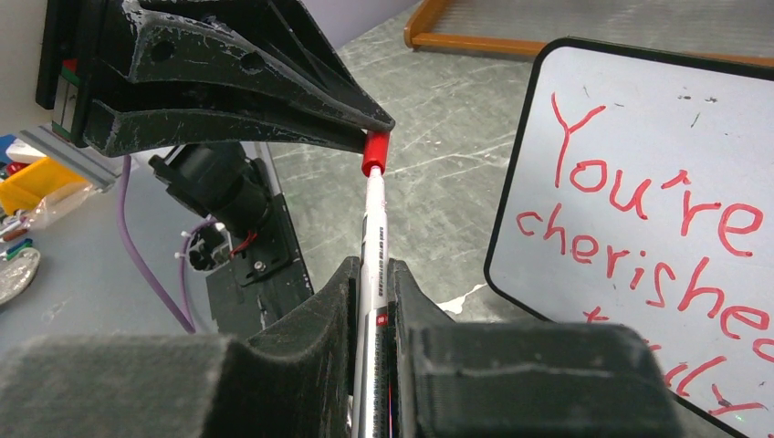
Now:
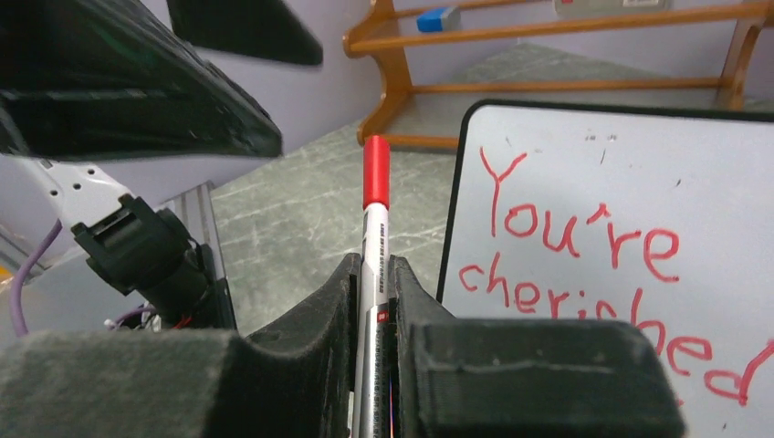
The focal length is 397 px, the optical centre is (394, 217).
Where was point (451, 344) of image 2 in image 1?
on the gripper
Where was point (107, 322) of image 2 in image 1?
[183, 234]
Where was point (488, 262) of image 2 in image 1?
[548, 211]
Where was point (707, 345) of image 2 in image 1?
[765, 317]
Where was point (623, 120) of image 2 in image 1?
[730, 81]
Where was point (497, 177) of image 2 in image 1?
[568, 128]
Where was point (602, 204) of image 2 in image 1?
[683, 171]
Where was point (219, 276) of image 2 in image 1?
[276, 191]
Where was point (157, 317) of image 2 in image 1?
[227, 231]
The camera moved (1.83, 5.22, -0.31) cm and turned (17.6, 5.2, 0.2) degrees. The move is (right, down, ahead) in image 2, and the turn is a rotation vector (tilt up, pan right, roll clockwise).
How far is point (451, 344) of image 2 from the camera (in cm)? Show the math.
In image 1: it moves with the camera, so can't triangulate
Estimated depth ≈ 3.5 cm
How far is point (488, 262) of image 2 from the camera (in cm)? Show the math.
In image 1: (548, 211)
Lens distortion: small
Without the rotation = (548, 211) rotated by (-17.6, -5.2, -0.2) degrees = (513, 334)
Parallax in y = 334 − 262 = 72 px
Pixels from centre = 334 − 217 = 117 px
Depth = (focal length × move down − pixels from centre × move ahead) / parallax = (397 × 5.22 − 117 × (-0.31)) / 72 = (2072.34 − (-36.27)) / 72 = 2108.61 / 72 = 29.3 cm
